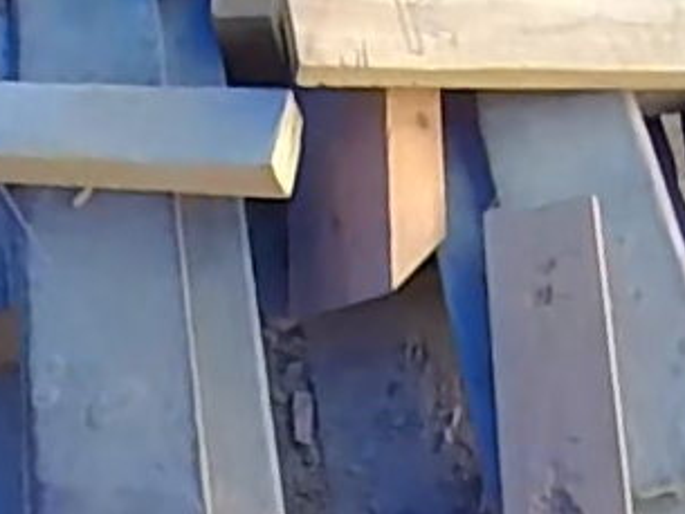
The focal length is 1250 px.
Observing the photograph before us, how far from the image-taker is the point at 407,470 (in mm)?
526

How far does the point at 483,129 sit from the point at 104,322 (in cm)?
17.6

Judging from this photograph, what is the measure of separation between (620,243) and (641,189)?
0.089 ft

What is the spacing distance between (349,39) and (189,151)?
0.255 ft

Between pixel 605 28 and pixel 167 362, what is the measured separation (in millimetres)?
228

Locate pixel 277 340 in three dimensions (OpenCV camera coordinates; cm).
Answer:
(-2.9, 3.7, 56.2)

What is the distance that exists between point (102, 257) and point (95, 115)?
2.30 inches

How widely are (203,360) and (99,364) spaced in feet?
0.131

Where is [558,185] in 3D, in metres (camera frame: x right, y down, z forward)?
(0.088, -0.029, 0.507)

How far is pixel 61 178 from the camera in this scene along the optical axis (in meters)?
0.515

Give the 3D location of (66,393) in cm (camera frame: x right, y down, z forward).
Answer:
(-10.6, 5.3, 48.2)

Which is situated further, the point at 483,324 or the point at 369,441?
the point at 369,441

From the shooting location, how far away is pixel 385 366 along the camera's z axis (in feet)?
1.813

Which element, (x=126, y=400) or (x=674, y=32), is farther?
(x=674, y=32)

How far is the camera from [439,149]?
20.38 inches

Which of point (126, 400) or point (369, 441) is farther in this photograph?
point (369, 441)

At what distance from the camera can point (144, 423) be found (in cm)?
47.3

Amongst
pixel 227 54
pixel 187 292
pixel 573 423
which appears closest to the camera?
pixel 573 423

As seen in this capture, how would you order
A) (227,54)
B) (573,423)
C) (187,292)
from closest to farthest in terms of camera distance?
(573,423)
(187,292)
(227,54)

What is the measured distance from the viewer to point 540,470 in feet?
1.446

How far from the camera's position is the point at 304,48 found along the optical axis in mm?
481

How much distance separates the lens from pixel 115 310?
1.638ft

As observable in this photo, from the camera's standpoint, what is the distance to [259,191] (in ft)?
1.632
